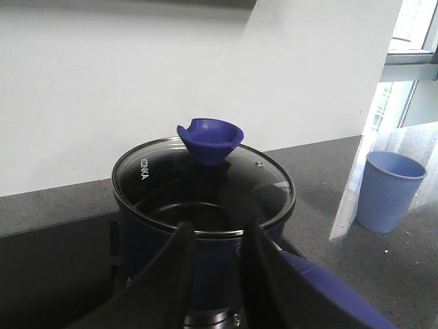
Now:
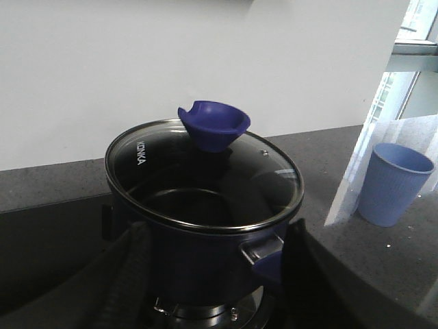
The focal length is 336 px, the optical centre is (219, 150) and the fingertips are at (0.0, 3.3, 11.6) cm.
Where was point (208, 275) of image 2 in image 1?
[209, 278]
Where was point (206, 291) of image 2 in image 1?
[208, 295]
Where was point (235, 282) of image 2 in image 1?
[234, 285]
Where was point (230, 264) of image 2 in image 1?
[229, 268]
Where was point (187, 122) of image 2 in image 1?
[186, 138]
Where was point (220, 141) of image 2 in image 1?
[216, 154]
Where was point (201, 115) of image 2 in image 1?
[198, 131]
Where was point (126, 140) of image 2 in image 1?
[131, 158]
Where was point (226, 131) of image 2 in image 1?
[221, 145]
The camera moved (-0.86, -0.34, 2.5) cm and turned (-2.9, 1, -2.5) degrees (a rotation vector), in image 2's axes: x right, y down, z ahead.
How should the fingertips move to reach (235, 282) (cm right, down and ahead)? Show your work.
Match in image 1: (234, 285)
Lens distortion: small
With the camera's turn undone = (234, 285) rotated by (2.9, -1, 2.5) degrees = (222, 266)
Parallax in y = 266 - 282 = -16 px
Pixels from centre = 266 - 150 = 116 px
Depth = (focal length * move down - pixels from centre * move ahead) / parallax = (336 * (-0.34) - 116 * 2.5) / (-16) = (-114.24 - 290) / (-16) = -404.24 / (-16) = 25.3 cm
Right of the camera = (x - centre x) * depth / focal length = (235 - 219) * 25.3 / 336 = 1.2 cm
Down from the camera = (y - centre y) * depth / focal length = (282 - 150) * 25.3 / 336 = 9.9 cm
From the fingertips = (right, down, depth) - fingertips = (1.2, 9.9, 25.3) - (0.0, 3.3, 11.6) = (1.2, 6.6, 13.7) cm
Between the fingers? no
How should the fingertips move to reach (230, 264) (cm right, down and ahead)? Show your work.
Match in image 1: (229, 268)
Lens distortion: small
With the camera's turn undone = (229, 268) rotated by (2.9, -1, 2.5) degrees = (218, 249)
Parallax in y = 249 - 264 = -15 px
Pixels from centre = 249 - 150 = 99 px
Depth = (focal length * move down - pixels from centre * move ahead) / parallax = (336 * (-0.34) - 99 * 2.5) / (-15) = (-114.24 - 247.5) / (-15) = -361.74 / (-15) = 24.1 cm
Right of the camera = (x - centre x) * depth / focal length = (230 - 219) * 24.1 / 336 = 0.8 cm
Down from the camera = (y - centre y) * depth / focal length = (264 - 150) * 24.1 / 336 = 8.2 cm
From the fingertips = (right, down, depth) - fingertips = (0.8, 8.2, 24.1) - (0.0, 3.3, 11.6) = (0.8, 4.9, 12.5) cm
Between the fingers? no
